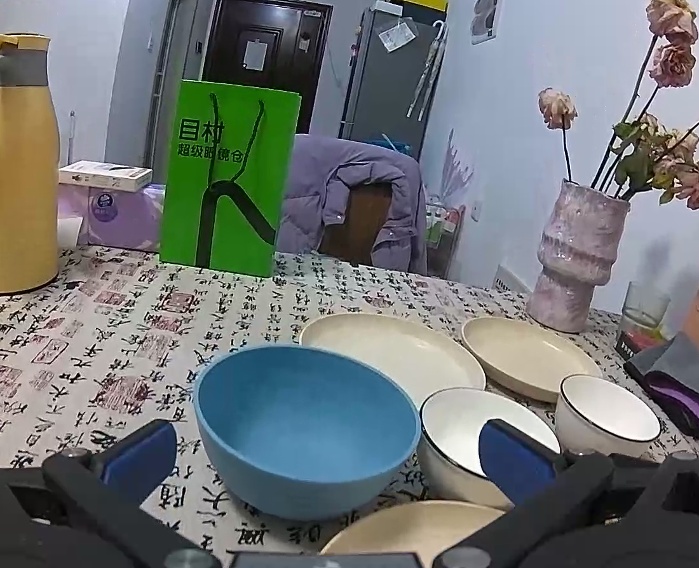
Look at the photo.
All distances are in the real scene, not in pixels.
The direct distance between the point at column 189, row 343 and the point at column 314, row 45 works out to 4.87 m.
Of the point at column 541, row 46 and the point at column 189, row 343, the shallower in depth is the point at column 189, row 343.
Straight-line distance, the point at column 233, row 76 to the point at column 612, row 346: 4.82 m.
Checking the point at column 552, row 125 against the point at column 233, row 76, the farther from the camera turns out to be the point at column 233, row 76.
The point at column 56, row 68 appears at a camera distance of 2.34 m.
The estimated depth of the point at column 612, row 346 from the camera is 0.74 m.
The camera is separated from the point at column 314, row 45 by 4.60 m.
